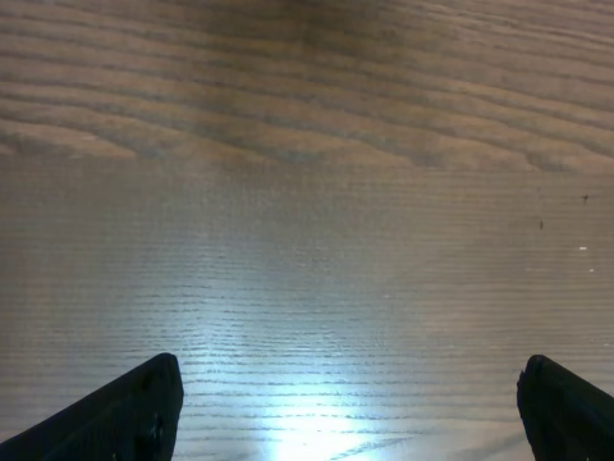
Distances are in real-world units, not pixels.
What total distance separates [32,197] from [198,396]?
5.75 inches

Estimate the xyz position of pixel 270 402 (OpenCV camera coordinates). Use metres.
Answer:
(-0.022, 0.108, 0.264)

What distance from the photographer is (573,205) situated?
269mm

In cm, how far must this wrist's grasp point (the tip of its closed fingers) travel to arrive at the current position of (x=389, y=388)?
19.4

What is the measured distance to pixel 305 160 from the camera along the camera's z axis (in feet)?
0.822

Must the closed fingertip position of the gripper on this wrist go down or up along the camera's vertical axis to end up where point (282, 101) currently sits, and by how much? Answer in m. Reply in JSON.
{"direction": "up", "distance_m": 0.109}

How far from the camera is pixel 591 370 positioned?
28.3cm

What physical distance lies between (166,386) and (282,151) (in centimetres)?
17.5

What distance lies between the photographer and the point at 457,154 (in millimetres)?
258

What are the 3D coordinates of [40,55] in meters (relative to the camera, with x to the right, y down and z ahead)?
(-0.141, -0.093, 0.234)

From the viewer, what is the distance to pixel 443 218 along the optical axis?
262 millimetres

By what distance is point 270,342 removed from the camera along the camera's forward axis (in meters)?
0.260

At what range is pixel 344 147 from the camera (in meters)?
0.252

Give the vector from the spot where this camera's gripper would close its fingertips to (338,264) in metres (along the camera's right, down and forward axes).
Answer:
(0.011, -0.013, 0.164)

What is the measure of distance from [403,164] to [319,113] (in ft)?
0.199

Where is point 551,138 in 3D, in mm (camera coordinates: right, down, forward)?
(164, -62, 263)

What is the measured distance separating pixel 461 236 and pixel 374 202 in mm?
63

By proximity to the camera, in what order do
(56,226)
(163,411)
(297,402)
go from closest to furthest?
(163,411) < (56,226) < (297,402)

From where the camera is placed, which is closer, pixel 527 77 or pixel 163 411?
pixel 163 411

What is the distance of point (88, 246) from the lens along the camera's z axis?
9.64 inches

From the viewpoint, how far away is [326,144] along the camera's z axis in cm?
25.1

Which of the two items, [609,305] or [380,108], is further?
[609,305]

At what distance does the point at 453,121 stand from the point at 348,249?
4.14 inches

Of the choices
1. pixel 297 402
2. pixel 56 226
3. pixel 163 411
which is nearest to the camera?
pixel 163 411

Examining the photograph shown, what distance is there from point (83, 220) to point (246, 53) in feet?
0.431

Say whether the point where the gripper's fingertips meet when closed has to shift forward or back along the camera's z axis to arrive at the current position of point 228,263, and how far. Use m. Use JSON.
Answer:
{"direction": "forward", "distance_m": 0.158}

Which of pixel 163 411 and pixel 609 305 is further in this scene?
pixel 609 305
